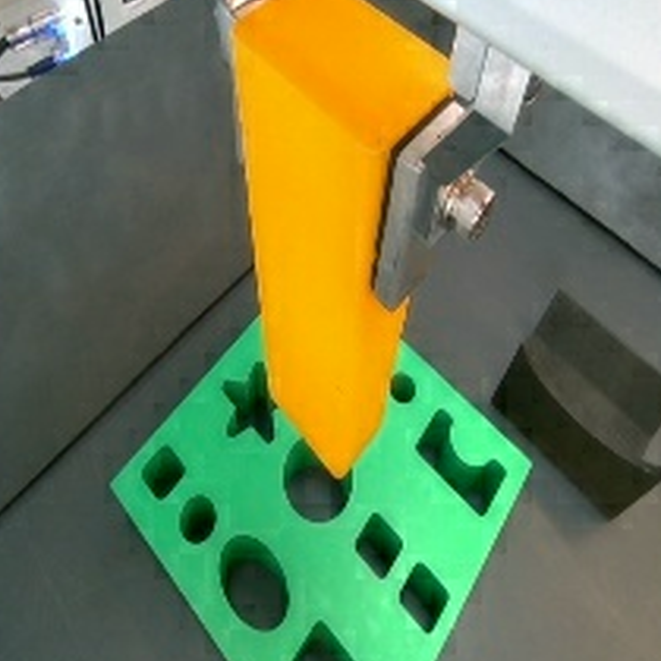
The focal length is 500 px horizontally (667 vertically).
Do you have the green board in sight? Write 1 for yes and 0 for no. 1
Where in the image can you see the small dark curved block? (587, 398)
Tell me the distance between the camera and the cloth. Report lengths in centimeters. I don't see the cloth anywhere in the frame.
